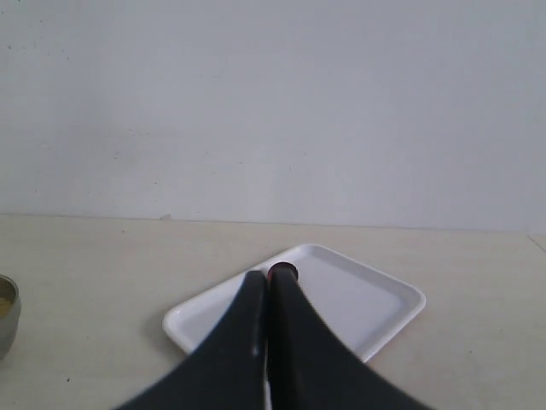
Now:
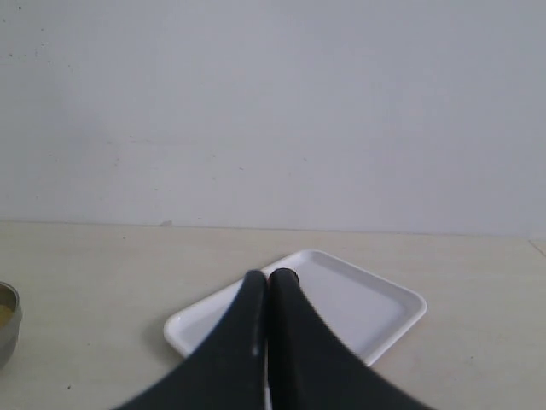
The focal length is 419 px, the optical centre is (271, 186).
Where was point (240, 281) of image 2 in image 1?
[240, 277]
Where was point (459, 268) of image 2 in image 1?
[458, 263]
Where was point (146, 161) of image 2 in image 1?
[145, 154]
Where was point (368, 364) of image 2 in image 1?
[367, 358]
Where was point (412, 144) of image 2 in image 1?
[412, 139]
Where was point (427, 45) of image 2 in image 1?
[428, 39]
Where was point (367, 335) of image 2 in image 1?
[366, 329]
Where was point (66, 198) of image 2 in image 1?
[65, 191]
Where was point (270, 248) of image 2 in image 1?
[269, 243]
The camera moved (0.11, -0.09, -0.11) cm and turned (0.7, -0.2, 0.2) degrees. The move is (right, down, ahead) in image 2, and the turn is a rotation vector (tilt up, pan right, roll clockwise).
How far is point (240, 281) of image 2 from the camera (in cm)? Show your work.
Match in image 1: (240, 277)
Lens distortion: small
Corrected for the turn = (240, 277) rotated by (-0.7, 0.2, -0.2) degrees = (242, 282)
Shift in x = 242 - 240 = 2 px, too small to triangulate
Depth by eye ≈ 54.6 cm
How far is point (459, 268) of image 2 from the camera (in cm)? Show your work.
Match in image 1: (458, 263)
Lens distortion: small
Corrected for the turn = (458, 263) rotated by (-0.7, 0.2, -0.2) degrees = (460, 268)
Shift in x = 460 - 459 = 1 px, too small to triangulate
Depth by eye ≈ 58.6 cm
